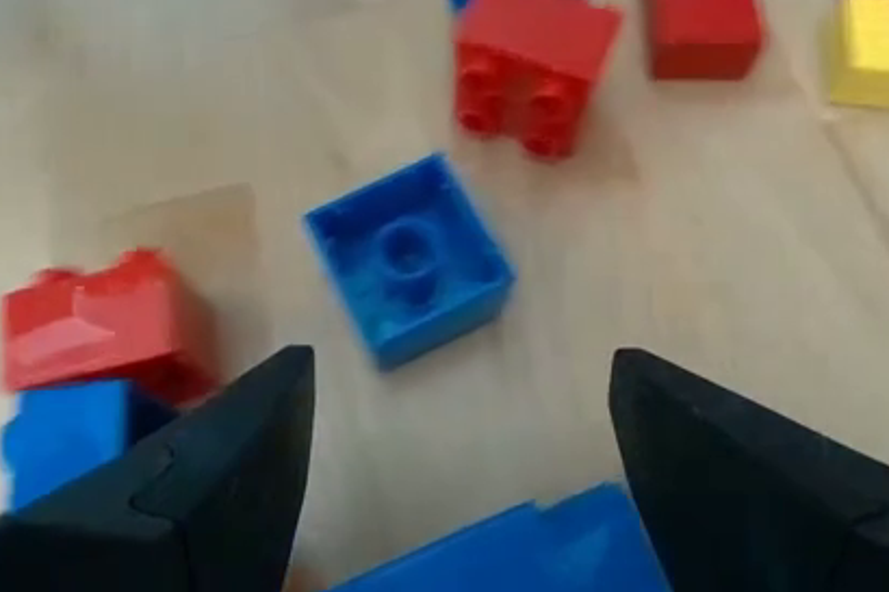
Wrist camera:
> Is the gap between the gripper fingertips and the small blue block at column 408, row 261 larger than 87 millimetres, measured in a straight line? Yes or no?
No
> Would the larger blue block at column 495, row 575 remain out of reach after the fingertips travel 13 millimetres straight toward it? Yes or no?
Yes
